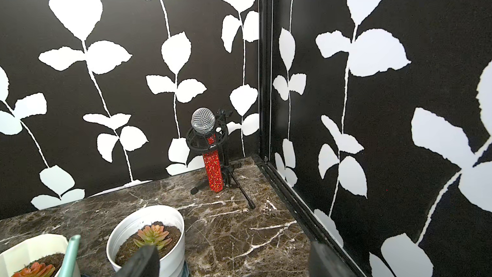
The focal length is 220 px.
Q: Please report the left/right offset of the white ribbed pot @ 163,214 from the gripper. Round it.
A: left 5 inches
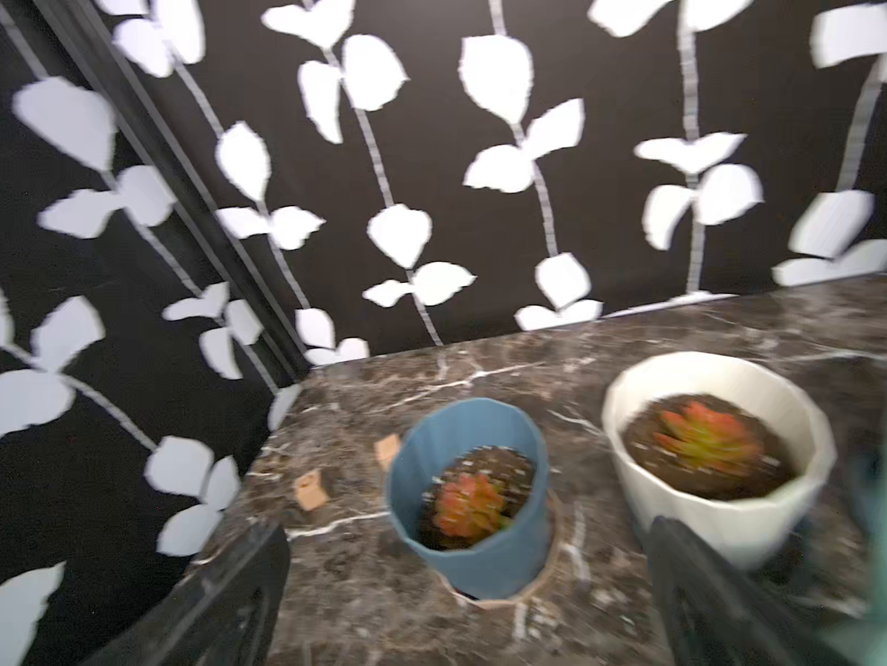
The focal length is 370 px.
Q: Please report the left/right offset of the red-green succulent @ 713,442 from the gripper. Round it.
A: right 8 inches
